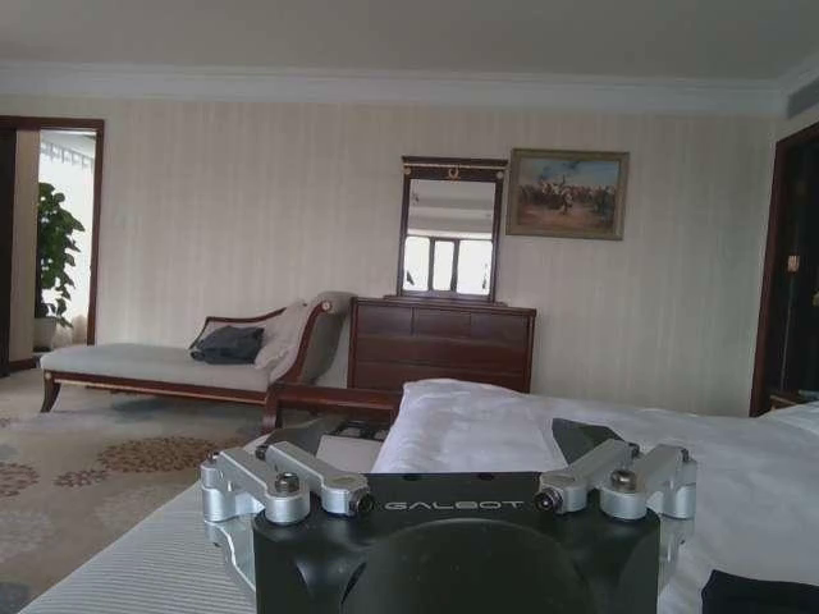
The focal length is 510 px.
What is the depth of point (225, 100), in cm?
377.2
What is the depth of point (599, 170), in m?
3.518
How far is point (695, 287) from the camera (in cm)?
349.1
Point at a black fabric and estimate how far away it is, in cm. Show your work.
Pixel: (232, 344)
Opposite edges: (193, 345), (260, 345)
Size in pixels = 260 - 193 = 67 px
Real size: about 45.1 cm
Depth = focal length * real size / size in pixels = 510 * 45.1 / 67 = 343.3 cm
